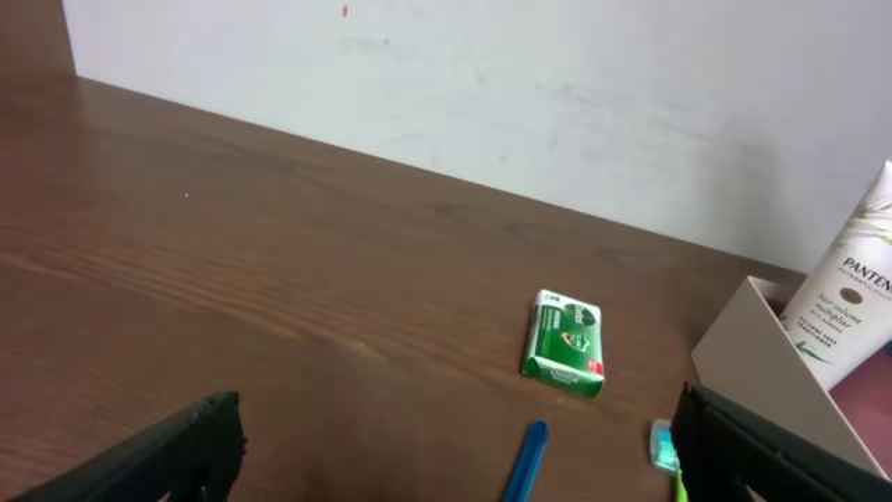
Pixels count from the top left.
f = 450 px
fingertip closer (the tube located at <838, 313> or the green packet located at <562, 357>) = The green packet
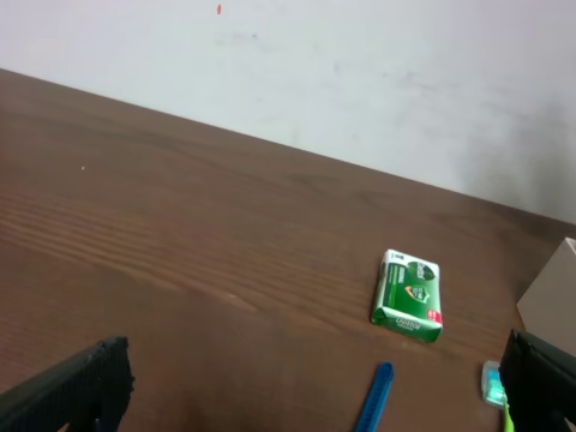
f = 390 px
fingertip closer (the green packet located at <406, 307> or the box located at <568, 316>) = The green packet
